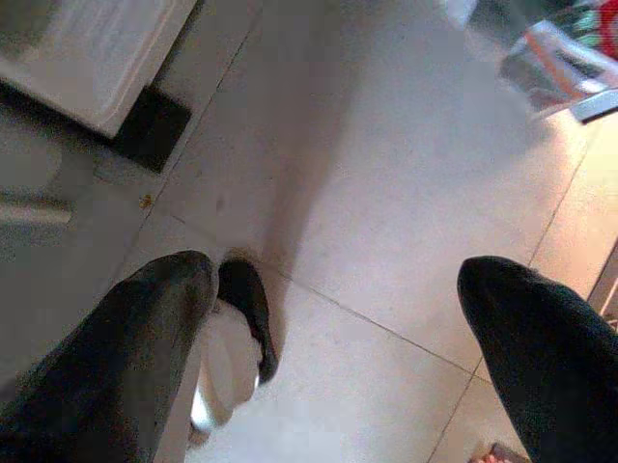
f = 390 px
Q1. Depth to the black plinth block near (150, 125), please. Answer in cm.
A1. 58.3 cm

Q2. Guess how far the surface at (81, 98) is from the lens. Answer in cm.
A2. 50.2 cm

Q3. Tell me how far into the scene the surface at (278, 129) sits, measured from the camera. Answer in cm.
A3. 59.5 cm

